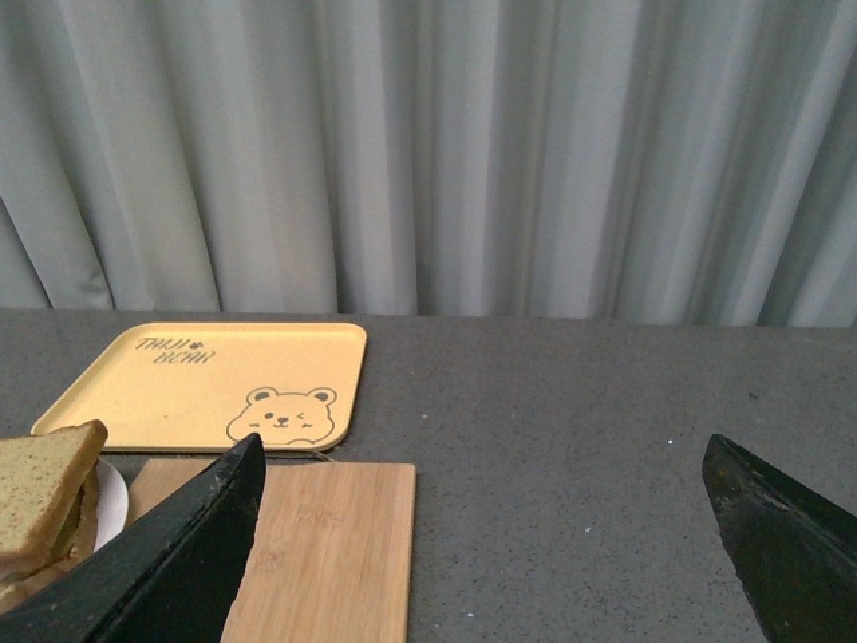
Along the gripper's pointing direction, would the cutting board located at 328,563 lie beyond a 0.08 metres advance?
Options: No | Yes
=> Yes
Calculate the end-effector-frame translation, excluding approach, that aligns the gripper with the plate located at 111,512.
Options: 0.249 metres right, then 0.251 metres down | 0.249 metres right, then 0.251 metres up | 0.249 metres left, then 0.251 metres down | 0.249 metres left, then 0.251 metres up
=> 0.249 metres left, then 0.251 metres down
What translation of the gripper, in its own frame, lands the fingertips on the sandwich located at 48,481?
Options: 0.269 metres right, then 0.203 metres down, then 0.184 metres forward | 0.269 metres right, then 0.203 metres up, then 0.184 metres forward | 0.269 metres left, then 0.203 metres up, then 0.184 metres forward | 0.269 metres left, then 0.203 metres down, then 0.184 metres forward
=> 0.269 metres left, then 0.203 metres down, then 0.184 metres forward
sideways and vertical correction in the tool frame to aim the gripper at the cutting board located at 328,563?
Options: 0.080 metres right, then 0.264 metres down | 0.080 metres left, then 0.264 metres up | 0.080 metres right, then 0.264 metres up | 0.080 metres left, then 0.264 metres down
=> 0.080 metres left, then 0.264 metres down
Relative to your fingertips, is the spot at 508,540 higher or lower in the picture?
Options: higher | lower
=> lower
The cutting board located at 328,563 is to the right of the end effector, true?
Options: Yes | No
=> No
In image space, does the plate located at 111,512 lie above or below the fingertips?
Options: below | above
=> below
